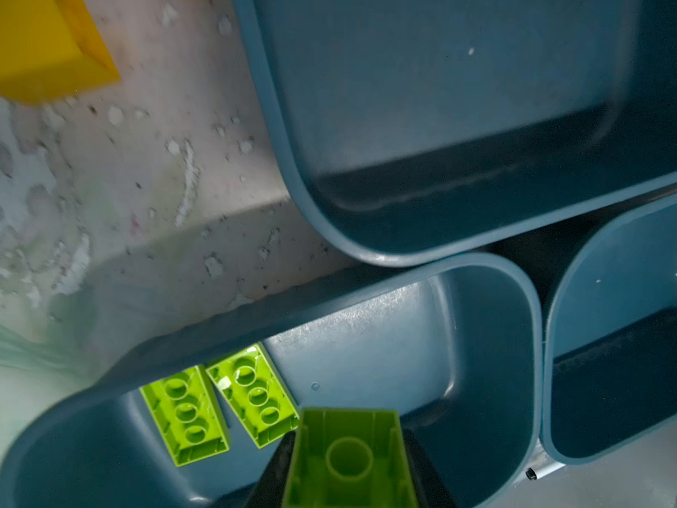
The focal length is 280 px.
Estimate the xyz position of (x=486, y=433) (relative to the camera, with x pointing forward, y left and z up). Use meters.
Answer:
(0.187, -0.103, -0.117)

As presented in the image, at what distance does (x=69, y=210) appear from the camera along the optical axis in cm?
14.5

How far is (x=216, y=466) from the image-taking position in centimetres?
18.9

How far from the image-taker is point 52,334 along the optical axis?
0.507 ft

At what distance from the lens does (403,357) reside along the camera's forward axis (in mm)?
202

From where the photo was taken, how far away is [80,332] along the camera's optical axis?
0.157 metres

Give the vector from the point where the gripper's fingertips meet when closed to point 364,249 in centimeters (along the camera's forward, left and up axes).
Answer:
(1.8, -0.8, 5.9)

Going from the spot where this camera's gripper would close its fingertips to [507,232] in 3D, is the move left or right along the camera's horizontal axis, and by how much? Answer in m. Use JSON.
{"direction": "right", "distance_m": 0.071}

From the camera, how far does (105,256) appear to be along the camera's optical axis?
0.152 meters

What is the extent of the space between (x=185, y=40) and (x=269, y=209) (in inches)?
3.10

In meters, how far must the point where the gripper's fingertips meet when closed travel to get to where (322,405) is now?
0.117

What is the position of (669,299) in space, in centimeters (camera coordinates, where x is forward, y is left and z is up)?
(25.3, -30.9, -3.9)

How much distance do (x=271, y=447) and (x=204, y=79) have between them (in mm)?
213

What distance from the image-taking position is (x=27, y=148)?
137 millimetres

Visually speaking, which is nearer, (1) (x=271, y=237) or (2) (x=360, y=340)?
(1) (x=271, y=237)

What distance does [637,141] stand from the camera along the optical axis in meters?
0.175

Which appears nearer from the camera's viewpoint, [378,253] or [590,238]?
[378,253]

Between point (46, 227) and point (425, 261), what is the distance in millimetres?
180

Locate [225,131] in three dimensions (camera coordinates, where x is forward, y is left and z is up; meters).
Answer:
(0.152, 0.057, 0.057)

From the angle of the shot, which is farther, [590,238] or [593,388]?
[593,388]

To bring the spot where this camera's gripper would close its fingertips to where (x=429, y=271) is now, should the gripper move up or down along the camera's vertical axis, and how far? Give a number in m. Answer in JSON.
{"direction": "up", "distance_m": 0.050}

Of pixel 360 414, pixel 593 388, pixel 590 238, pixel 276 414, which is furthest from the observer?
pixel 593 388

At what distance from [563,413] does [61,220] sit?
0.339 m

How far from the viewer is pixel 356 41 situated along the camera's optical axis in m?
0.152

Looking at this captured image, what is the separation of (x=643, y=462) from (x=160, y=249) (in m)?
0.572

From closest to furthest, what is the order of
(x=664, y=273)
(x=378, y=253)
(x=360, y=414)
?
(x=360, y=414) → (x=378, y=253) → (x=664, y=273)

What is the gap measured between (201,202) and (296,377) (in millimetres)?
117
